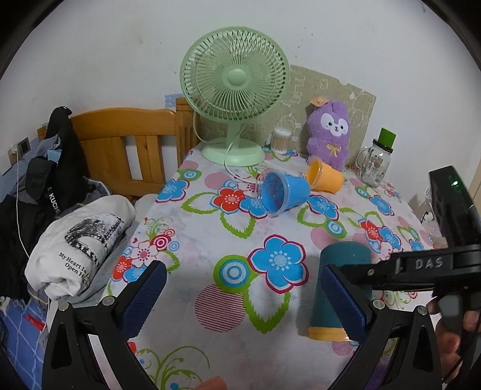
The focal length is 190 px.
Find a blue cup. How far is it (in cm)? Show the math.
Location: (274, 196)
Edges: (259, 198), (303, 178)
Size in pixels = sqrt((303 - 259)^2 + (198 - 178)^2) = 48 px
Actual size: about 9.0 cm
Depth = focal length * actual size / size in pixels = 190 * 9.0 / 48 = 35.6 cm
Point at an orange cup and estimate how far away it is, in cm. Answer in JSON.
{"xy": [321, 176], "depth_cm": 36.1}
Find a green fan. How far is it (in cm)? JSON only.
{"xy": [234, 73], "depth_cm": 27.0}
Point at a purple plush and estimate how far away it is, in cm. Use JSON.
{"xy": [328, 124], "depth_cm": 44.5}
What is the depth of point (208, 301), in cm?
19.3
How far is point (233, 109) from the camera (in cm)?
33.4
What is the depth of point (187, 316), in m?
0.173
